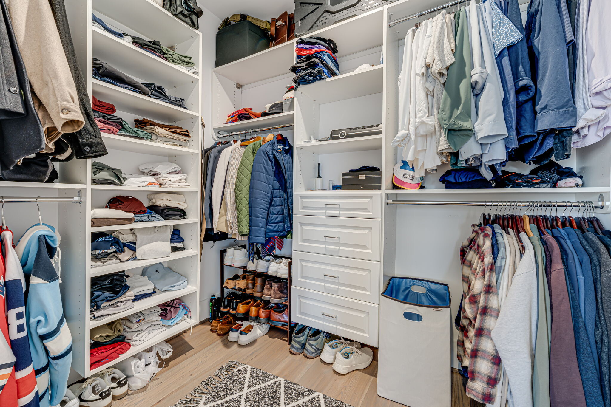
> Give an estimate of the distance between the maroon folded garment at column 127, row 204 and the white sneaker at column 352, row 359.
1.56 metres
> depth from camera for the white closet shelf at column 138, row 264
1.69 metres
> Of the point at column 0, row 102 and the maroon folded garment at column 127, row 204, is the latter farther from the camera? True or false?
True
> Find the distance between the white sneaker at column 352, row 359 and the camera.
1.86 metres
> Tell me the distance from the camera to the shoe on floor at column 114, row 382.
1.64 metres
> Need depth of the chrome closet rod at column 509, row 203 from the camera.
1.55 metres
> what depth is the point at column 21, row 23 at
1.14 metres
